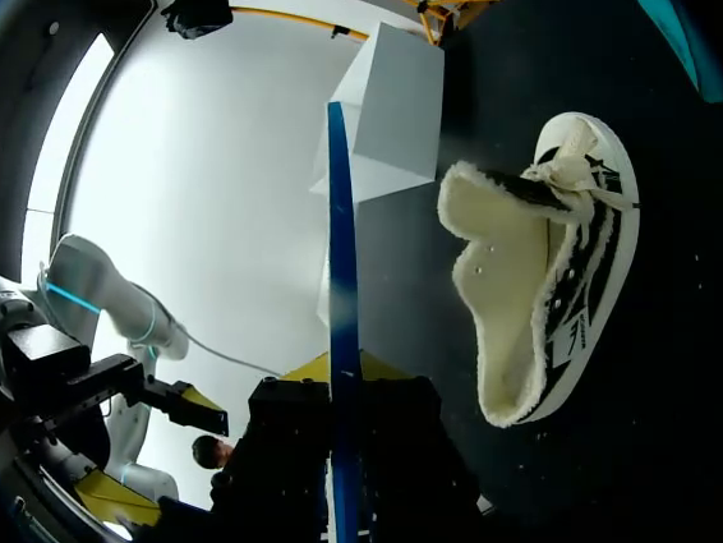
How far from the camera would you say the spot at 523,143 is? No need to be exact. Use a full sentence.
From where the picture was taken, the spot at 523,143 is about 0.24 m away.
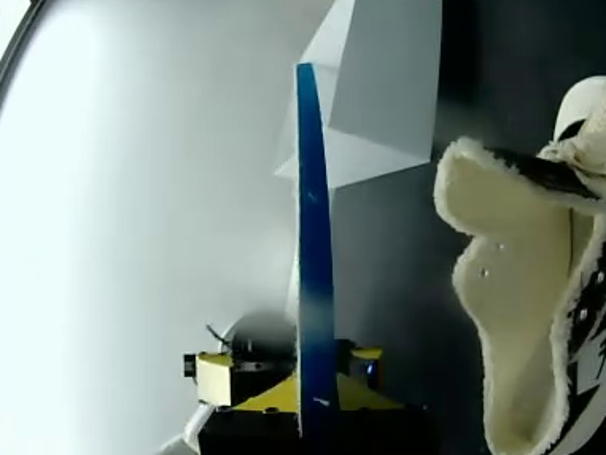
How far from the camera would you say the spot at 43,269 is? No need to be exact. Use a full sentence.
From where the picture was taken, the spot at 43,269 is about 1.27 m away.
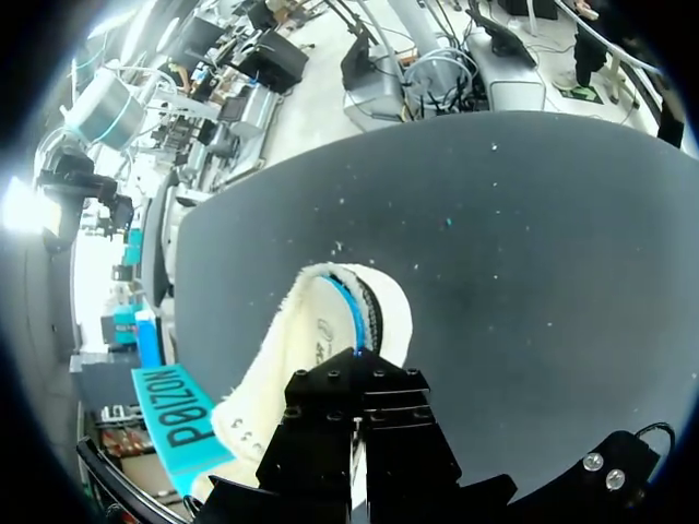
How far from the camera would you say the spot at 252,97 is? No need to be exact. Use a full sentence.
From where the picture was taken, the spot at 252,97 is about 1.33 m away.
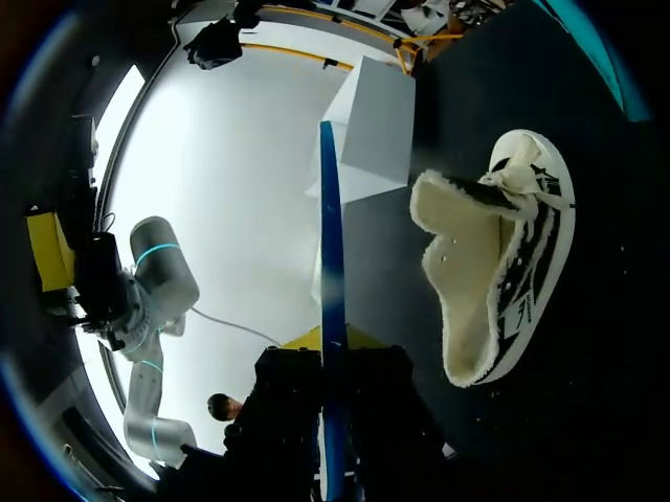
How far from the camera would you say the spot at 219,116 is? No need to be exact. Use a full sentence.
From where the picture was taken, the spot at 219,116 is about 1.28 m away.
